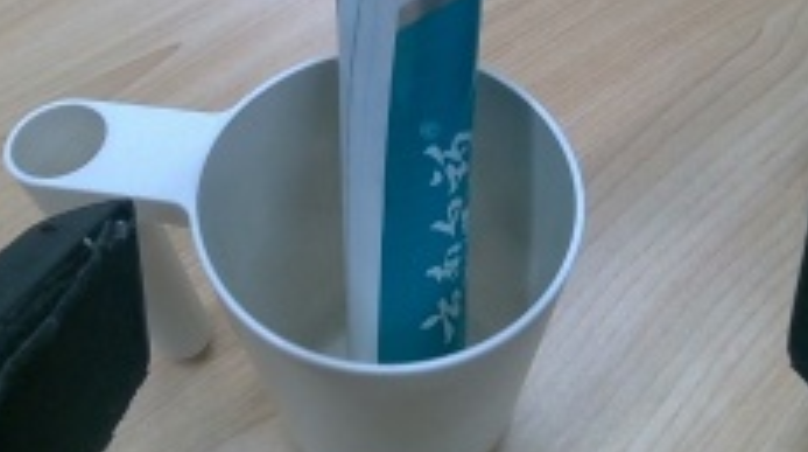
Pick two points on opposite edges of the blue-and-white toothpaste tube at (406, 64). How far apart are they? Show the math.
Real span ~ 2.5 cm
Endpoints: (342, 67), (475, 61)
Span in pixels = sqrt((475 - 342)**2 + (67 - 61)**2) = 133 px
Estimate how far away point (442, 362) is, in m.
0.127
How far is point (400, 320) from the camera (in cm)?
16.0
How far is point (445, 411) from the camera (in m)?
0.148
